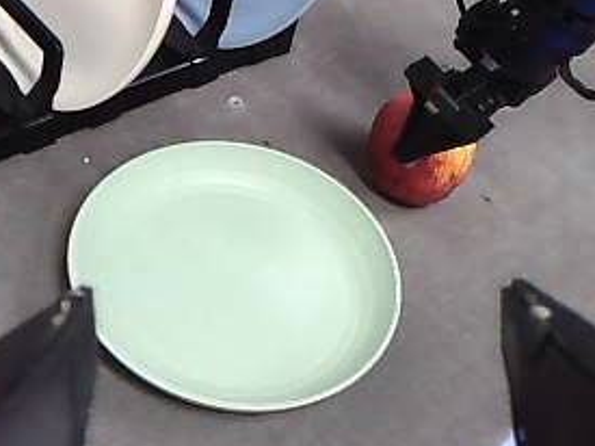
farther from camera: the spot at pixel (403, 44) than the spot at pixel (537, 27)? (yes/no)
yes
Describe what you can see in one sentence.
A pale green plate lies on a grey surface near a red apple that a black robot gripper is reaching, with more plates in a black rack at the upper left.
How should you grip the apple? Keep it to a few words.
Gently, around its sides, without bruising it.
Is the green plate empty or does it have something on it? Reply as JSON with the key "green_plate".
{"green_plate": "empty"}
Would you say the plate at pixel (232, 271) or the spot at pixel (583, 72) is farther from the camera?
the spot at pixel (583, 72)
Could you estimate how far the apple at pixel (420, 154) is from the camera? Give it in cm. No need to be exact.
~64 centimeters
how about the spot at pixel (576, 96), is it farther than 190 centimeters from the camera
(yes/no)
no
